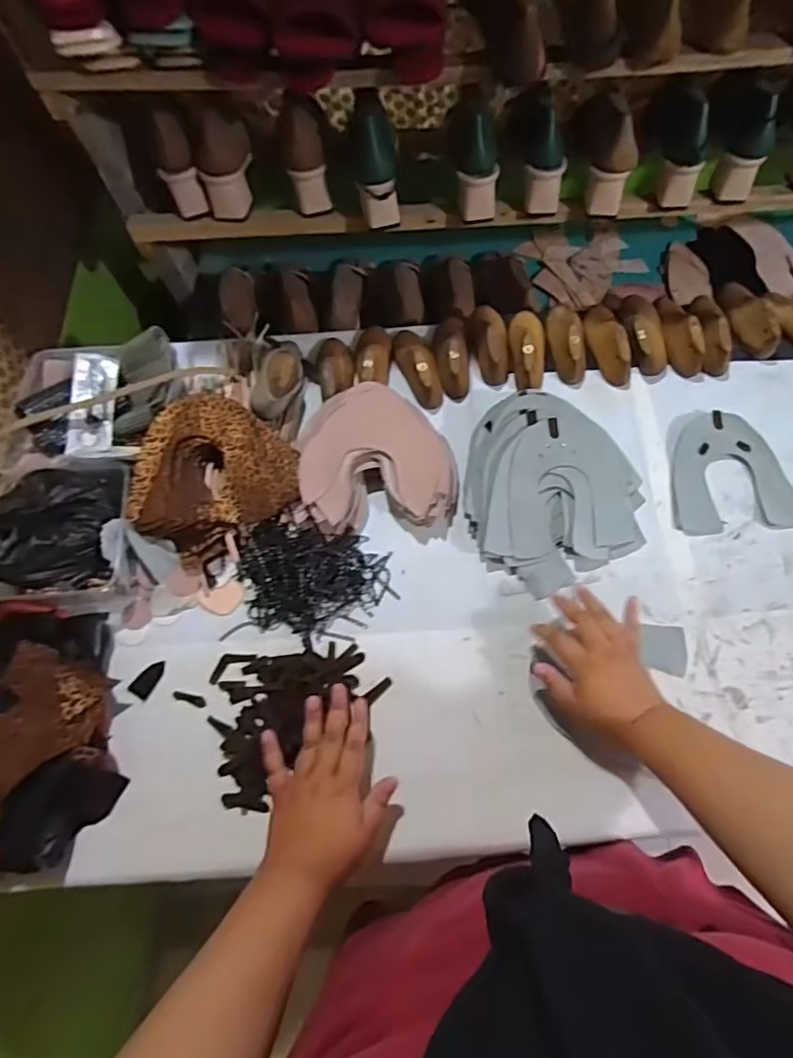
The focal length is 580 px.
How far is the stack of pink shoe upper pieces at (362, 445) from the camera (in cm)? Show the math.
Opposite edges: (298, 462), (456, 462)
Real size ≈ 20.0 cm
Size in pixels = 456 - 298 = 158 px
Distance = focal length · real size / size in pixels = 580 · 20.0 / 158 = 73.4 cm
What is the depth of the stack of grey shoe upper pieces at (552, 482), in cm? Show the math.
Opposite edges: (542, 391), (542, 599)
Real size ≈ 25.5 cm
Size in pixels = 599 - 391 = 208 px
Distance = focal length · real size / size in pixels = 580 · 25.5 / 208 = 71.1 cm
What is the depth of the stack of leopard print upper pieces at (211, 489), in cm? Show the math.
Opposite edges: (151, 422), (296, 503)
Real size ≈ 20.3 cm
Size in pixels = √((296 - 151)² + (503 - 422)²) = 166 px
Distance = focal length · real size / size in pixels = 580 · 20.3 / 166 = 70.9 cm
